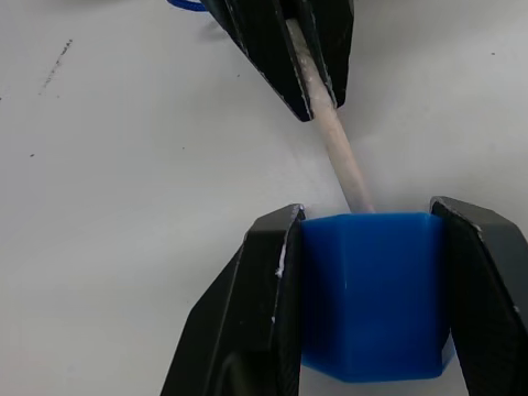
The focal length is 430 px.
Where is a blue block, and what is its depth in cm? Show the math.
Location: (373, 292)
Endpoints: (372, 213), (379, 380)
Apparent size = √((379 − 372)² + (380 − 213)²) = 167 px
True size ≈ 3.0 cm
Distance = focal length × true size ÷ apparent size = 430 × 3.0 ÷ 167 = 7.7 cm
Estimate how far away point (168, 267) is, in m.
0.10
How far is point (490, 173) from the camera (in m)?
0.10
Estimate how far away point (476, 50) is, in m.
0.12
